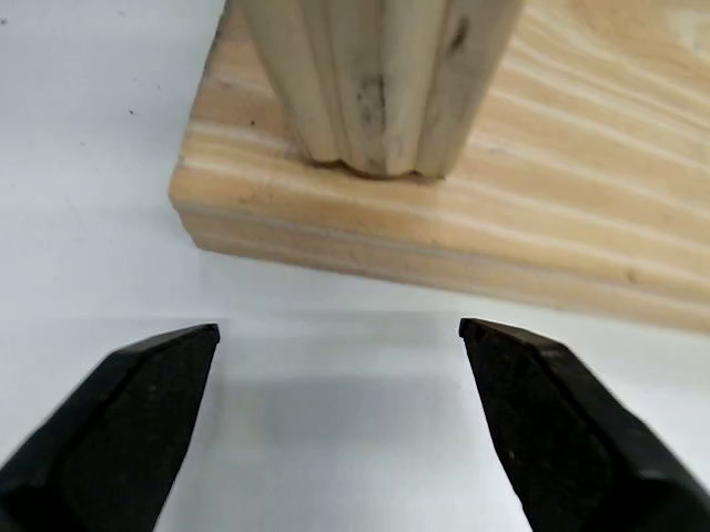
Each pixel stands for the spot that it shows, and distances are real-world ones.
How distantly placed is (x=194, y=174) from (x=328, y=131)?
3.7 centimetres

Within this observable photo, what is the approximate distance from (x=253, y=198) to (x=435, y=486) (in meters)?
0.099

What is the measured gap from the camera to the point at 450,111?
2.74 inches

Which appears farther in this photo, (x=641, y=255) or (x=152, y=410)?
(x=641, y=255)

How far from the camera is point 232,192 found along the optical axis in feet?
0.283

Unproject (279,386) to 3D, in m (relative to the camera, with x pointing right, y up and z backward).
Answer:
(-0.023, -0.031, -0.109)

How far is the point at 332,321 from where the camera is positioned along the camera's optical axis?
0.380 feet

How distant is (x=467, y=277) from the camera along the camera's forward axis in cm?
10.7

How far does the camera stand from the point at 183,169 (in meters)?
0.086

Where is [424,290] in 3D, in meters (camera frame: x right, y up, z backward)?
(0.026, 0.000, -0.120)

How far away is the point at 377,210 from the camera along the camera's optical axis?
0.293ft

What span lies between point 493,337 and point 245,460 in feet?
0.261

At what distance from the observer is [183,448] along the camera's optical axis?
0.083 meters

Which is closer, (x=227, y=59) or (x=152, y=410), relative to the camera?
(x=152, y=410)

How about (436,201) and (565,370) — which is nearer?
(565,370)

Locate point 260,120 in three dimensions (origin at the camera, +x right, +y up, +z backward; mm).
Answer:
(-25, 47, -91)

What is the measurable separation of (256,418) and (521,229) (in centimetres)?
9.6

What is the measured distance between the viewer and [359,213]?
3.49 inches

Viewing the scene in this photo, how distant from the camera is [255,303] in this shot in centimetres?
11.5

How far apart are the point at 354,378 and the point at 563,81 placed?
121 millimetres

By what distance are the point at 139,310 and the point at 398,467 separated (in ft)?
0.319
